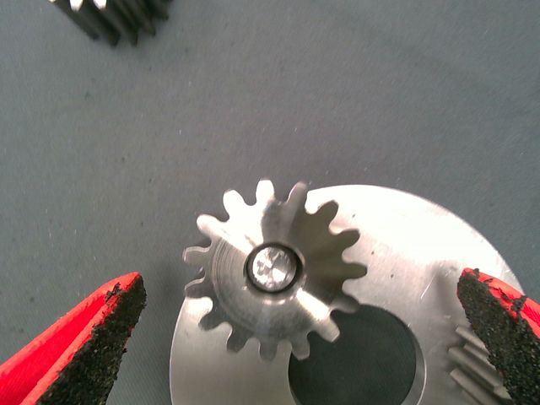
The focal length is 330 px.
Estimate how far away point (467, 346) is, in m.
0.11
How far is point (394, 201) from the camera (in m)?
0.12
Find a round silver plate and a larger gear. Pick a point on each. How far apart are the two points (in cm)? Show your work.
Round silver plate: pixel (415, 246), depth ≈ 11.8 cm
Larger gear: pixel (276, 272), depth ≈ 9.2 cm
Offset in the image plane ≈ 5.1 cm
Depth offset = 11.8 − 9.2 = 2.6 cm
Total distance = √(offset in the image plane² + depth offset²) = √(5.1² + 2.6²) = 5.7 cm
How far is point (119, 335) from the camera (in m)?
0.08
